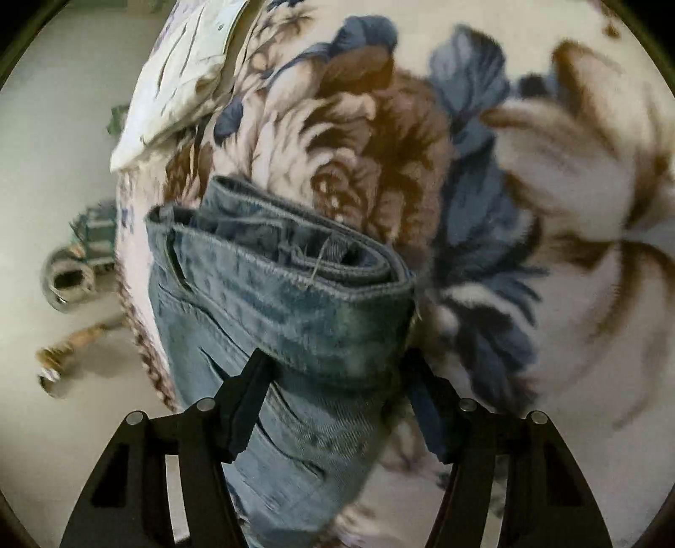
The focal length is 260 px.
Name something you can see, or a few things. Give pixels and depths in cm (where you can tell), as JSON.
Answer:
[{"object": "blanket", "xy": [549, 169]}, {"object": "folded cream-white garment", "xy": [182, 72]}, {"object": "shorts", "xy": [287, 295], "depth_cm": 9.6}]

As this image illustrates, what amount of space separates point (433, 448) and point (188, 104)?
29.2 centimetres

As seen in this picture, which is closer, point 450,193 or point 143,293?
point 450,193

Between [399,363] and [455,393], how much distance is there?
0.093ft

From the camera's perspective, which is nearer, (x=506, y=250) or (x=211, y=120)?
(x=506, y=250)

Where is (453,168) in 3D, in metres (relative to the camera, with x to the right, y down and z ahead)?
(0.044, -0.044, 0.083)

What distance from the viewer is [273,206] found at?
0.418ft

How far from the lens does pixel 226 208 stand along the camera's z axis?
14.2cm

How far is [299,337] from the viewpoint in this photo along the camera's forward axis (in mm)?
98

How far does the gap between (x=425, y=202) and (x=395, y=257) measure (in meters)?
0.025

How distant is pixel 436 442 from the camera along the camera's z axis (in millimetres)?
65

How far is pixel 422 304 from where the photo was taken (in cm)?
10.0

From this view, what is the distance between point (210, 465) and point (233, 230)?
4.70 inches

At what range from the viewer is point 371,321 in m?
0.085

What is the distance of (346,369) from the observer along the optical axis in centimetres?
9.2

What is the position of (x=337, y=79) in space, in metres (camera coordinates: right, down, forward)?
(0.001, -0.107, 0.103)

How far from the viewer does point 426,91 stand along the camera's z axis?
80 millimetres
